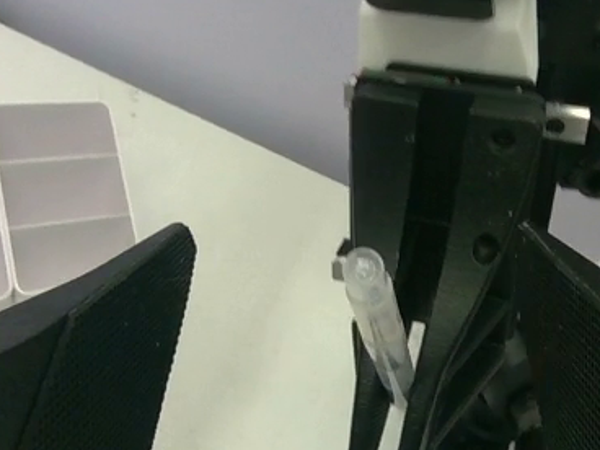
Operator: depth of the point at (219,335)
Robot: Maybe 60.6 centimetres.
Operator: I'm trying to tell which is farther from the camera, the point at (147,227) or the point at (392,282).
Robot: I think the point at (147,227).
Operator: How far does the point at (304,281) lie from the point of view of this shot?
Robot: That's 67.5 centimetres.
